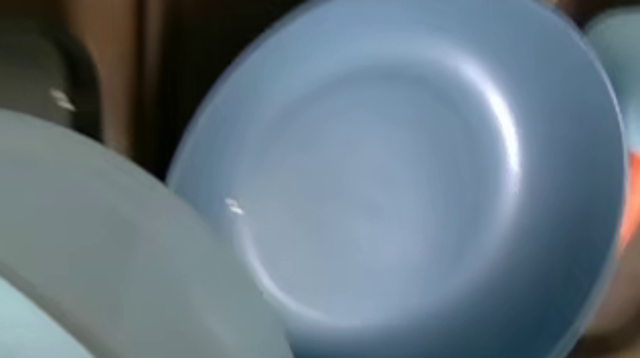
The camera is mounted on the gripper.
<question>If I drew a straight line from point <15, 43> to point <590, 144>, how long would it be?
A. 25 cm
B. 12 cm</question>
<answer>A.</answer>
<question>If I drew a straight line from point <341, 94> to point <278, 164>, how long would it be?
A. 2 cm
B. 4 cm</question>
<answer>B.</answer>
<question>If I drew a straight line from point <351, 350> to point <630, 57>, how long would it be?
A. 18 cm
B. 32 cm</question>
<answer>A.</answer>
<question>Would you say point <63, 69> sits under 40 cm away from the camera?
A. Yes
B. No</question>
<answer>A.</answer>
